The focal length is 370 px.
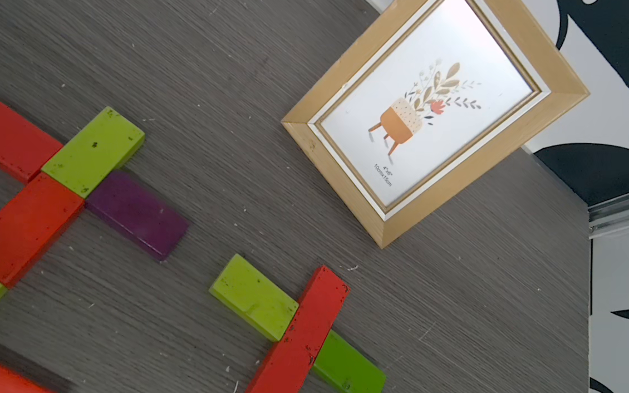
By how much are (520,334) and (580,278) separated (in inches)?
6.46

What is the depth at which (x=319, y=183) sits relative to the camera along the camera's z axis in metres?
0.344

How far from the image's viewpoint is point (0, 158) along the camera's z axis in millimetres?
229

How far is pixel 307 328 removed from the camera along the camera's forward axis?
274mm

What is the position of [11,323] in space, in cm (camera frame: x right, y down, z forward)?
(-17.1, 6.7, 21.4)

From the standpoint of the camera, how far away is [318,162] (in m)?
0.334

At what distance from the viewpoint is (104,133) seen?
0.842 ft

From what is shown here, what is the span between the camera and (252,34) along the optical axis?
1.224 ft

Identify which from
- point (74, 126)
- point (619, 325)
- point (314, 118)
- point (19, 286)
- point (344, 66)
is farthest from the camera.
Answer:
point (619, 325)

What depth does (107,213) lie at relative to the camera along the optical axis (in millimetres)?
241

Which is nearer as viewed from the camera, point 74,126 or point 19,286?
point 19,286

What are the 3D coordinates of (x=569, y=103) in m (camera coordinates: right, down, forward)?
(0.182, -0.062, 0.263)

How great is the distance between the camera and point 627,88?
0.455 m

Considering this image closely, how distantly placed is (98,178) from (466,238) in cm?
35.4

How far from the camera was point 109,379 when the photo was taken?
0.224m

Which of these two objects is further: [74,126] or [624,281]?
[624,281]

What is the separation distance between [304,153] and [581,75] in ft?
1.262

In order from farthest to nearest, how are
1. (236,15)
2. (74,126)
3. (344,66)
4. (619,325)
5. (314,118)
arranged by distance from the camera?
(619,325) → (236,15) → (314,118) → (344,66) → (74,126)

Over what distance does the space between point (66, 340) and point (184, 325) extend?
66mm

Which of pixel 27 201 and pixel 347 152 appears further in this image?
pixel 347 152

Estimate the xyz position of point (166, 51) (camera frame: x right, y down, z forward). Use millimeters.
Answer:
(-125, -114, 322)

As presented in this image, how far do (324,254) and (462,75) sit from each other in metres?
0.173

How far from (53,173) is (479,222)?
1.333ft
